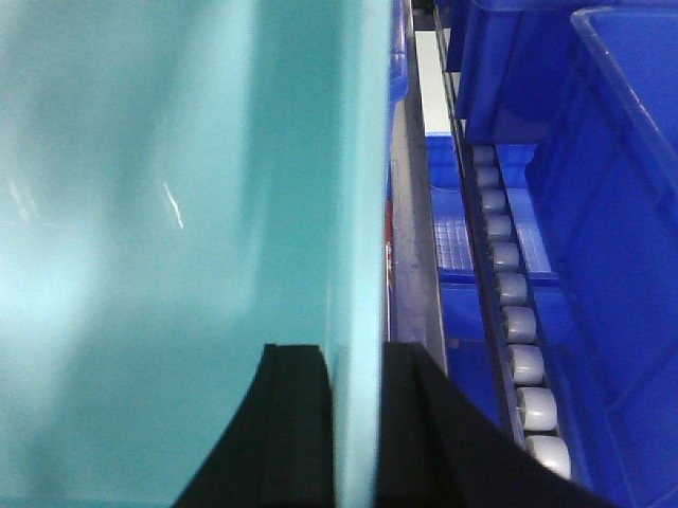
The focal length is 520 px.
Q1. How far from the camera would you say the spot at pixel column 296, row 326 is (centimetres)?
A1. Roughly 23.4 centimetres.

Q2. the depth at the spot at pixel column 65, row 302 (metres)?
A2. Roughly 0.221 metres.

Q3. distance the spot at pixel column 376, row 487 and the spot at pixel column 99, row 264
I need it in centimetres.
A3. Roughly 18.7 centimetres.

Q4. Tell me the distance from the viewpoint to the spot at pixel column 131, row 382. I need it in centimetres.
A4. Roughly 22.5 centimetres.

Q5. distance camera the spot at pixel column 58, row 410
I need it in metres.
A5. Roughly 0.221 metres.

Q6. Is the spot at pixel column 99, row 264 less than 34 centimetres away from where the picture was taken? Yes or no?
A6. Yes.

